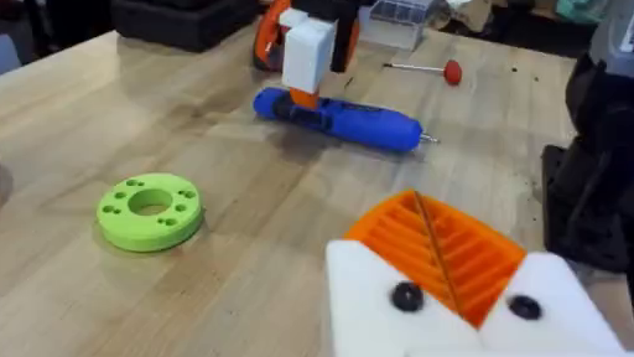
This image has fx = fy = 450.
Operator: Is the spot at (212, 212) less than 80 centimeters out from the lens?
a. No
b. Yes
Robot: b. Yes
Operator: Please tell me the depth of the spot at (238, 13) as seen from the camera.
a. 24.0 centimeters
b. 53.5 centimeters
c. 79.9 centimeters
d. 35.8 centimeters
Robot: c. 79.9 centimeters
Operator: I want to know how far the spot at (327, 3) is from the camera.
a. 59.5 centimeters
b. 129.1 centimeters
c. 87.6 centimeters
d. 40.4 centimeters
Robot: d. 40.4 centimeters
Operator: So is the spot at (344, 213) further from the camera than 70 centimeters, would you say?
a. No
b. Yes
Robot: a. No
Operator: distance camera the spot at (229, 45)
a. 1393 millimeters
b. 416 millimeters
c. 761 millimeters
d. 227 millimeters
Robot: c. 761 millimeters
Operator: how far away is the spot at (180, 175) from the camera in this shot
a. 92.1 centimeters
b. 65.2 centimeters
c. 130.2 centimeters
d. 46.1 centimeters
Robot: d. 46.1 centimeters
